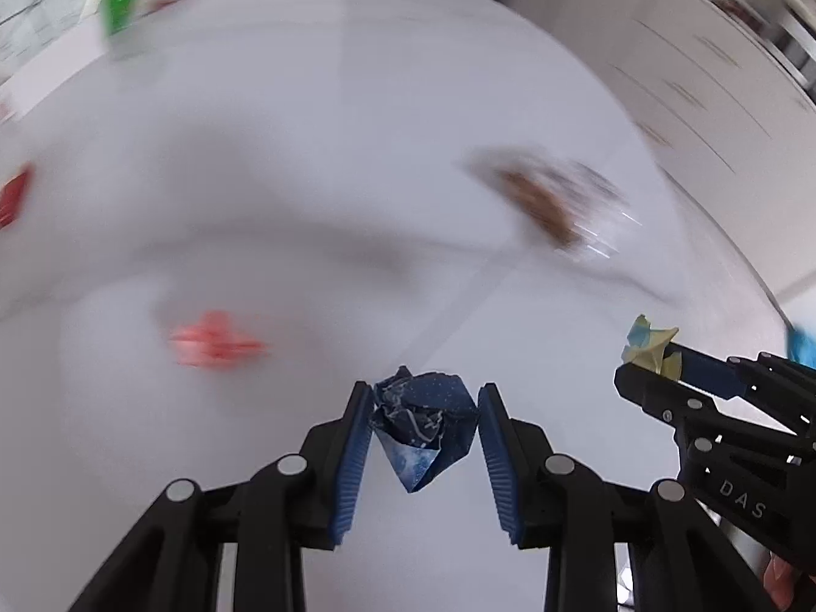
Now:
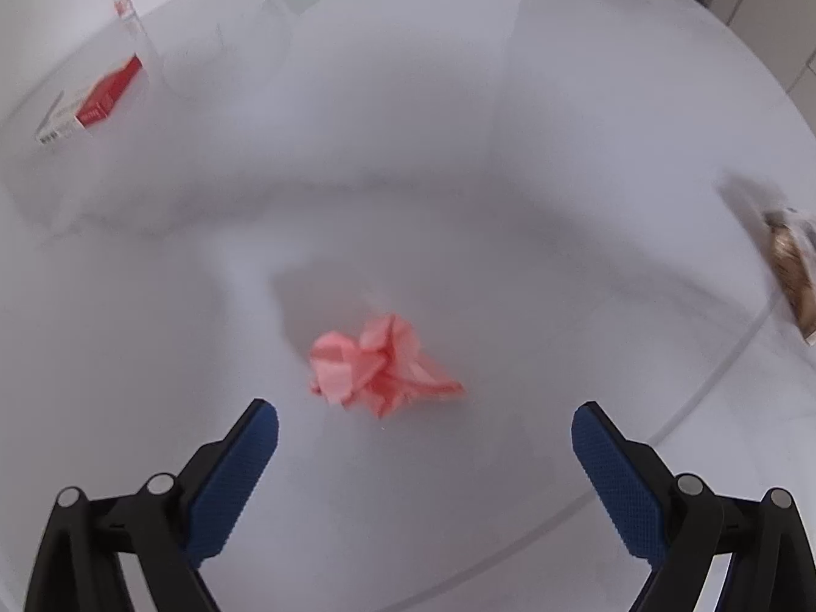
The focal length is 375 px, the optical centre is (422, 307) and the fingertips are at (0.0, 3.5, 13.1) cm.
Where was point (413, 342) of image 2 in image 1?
[233, 322]
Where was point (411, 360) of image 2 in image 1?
[233, 332]
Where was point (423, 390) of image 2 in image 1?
[242, 348]
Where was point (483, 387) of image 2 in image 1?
[284, 343]
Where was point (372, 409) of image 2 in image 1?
[211, 365]
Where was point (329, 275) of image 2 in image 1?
[182, 298]
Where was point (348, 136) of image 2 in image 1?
[182, 202]
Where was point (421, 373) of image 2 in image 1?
[240, 338]
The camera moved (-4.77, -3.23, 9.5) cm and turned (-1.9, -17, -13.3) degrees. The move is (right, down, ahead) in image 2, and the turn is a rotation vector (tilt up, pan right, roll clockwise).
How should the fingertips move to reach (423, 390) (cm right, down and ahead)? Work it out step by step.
Same point in image 1: (242, 348)
Lens distortion: large, but it has little effect on this depth
With the camera's turn undone = (242, 348) rotated by (1.9, 17, 13.3) degrees = (362, 306)
Parallax in y = 306 - 390 = -84 px
Pixels from centre = 306 - 307 = -1 px
Depth = (focal length * move down - pixels from centre * move ahead) / parallax = (375 * (-3.23) - (-1) * 9.5) / (-84) = (-1211.25 - (-9.5)) / (-84) = -1201.75 / (-84) = 14.3 cm
Right of the camera = (x - centre x) * depth / focal length = (423 - 422) * 14.3 / 375 = 0.0 cm
Down from the camera = (y - centre y) * depth / focal length = (390 - 307) * 14.3 / 375 = 3.2 cm
From the fingertips = (right, down, depth) - fingertips = (0.0, 3.2, 14.3) - (0.0, 3.5, 13.1) = (0.0, -0.3, 1.2) cm
Between the fingers? maybe
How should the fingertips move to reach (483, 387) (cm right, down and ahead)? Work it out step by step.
Same point in image 1: (284, 343)
Lens distortion: too large to triangulate
Depth ≈ 15.1 cm
Right of the camera = (x - centre x) * depth / focal length = (483 - 422) * 15.1 / 375 = 2.5 cm
Down from the camera = (y - centre y) * depth / focal length = (387 - 307) * 15.1 / 375 = 3.2 cm
From the fingertips = (right, down, depth) - fingertips = (2.5, 3.2, 15.1) - (0.0, 3.5, 13.1) = (2.5, -0.3, 2.0) cm
Between the fingers? no
